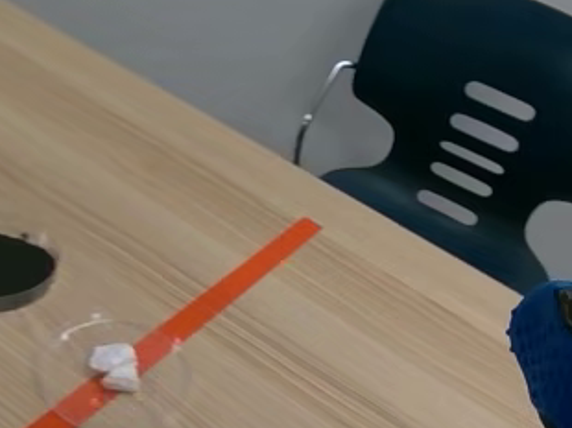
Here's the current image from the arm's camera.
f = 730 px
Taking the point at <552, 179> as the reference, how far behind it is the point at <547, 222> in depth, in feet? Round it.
1
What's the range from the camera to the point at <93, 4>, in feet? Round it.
4
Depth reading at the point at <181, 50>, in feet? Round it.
4
